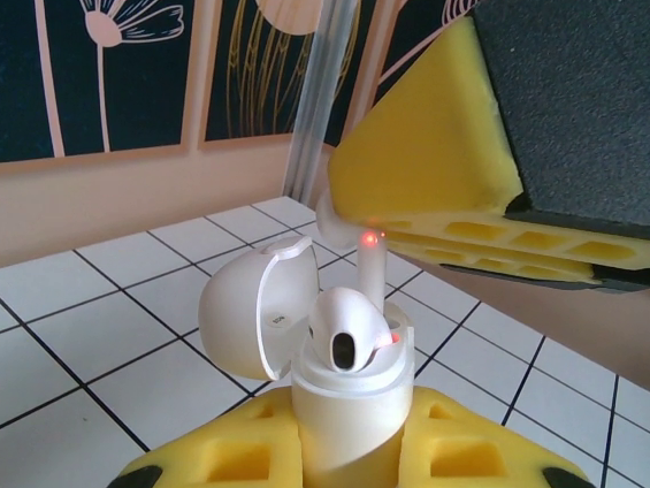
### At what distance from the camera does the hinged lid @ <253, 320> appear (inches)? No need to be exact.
3 inches

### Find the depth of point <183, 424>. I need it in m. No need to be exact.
0.37 meters

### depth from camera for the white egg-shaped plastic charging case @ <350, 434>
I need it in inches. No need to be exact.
3 inches

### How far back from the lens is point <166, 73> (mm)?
566 millimeters

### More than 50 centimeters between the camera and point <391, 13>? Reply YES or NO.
YES

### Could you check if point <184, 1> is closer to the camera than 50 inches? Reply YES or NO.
YES

